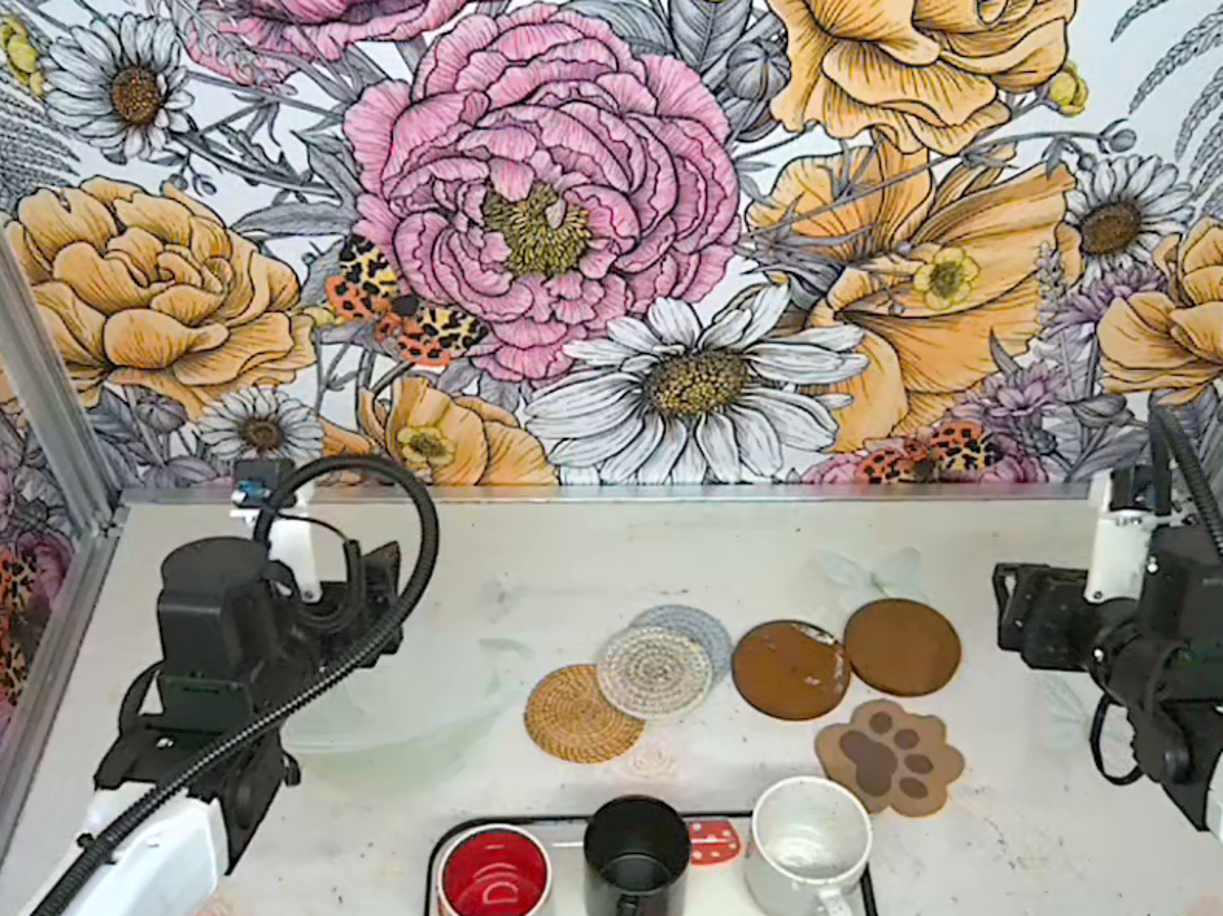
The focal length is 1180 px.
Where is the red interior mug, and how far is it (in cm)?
(496, 878), 93.2 cm
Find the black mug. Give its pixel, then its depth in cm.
(637, 850), 92.1 cm
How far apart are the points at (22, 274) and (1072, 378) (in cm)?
101.4
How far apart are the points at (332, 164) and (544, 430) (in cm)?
34.2
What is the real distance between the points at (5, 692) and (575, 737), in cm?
54.7
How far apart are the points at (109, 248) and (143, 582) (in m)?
0.319
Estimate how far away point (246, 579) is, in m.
0.637
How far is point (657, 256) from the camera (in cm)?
107.2
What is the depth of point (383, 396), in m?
1.198
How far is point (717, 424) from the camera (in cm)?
122.7
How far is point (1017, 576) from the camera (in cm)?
81.5
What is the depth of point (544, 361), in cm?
116.0
